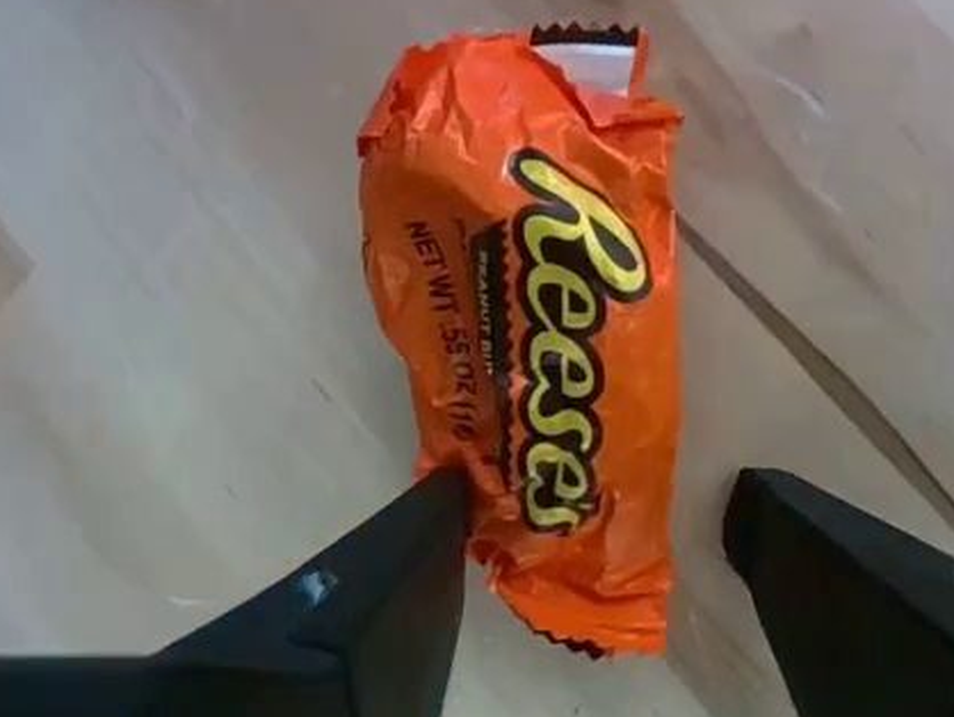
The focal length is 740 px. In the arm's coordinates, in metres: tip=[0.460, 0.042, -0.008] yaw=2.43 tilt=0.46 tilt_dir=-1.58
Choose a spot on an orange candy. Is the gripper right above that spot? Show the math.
Orange candy: pixel (539, 329)
Where the gripper would land: (623, 505)
Offset right in the picture ≈ -0.004 m
Offset up in the picture ≈ 0.024 m
Picture right, in the arm's axes = (cos(yaw), sin(yaw)) = (cos(2.43), sin(2.43)) = (-0.757, 0.653)
Picture up, in the arm's axes = (-sin(yaw), cos(yaw)) = (-0.653, -0.757)
Move = offset right × picture right + offset up × picture up = -0.004 × (-0.757, 0.653) + 0.024 × (-0.653, -0.757) = (-0.013, -0.021) m
Goal = tip + move = (0.460, 0.042) + (-0.013, -0.021) = (0.447, 0.021) m
Distance to move = √((-0.013)² + (-0.021)²) = 0.025 m
Lined up (within 0.02 m)? 0.025 ≥ 0.02, so no
